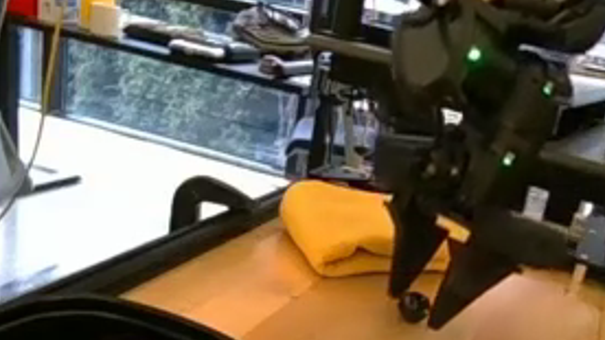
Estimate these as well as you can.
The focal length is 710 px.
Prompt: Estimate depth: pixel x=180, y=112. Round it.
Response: roughly 353 centimeters

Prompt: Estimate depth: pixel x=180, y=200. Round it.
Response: roughly 71 centimeters

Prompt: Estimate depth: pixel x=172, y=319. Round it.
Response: roughly 39 centimeters

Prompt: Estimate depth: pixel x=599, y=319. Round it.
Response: roughly 61 centimeters

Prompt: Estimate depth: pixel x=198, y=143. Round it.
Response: roughly 354 centimeters

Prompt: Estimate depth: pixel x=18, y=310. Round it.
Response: roughly 38 centimeters

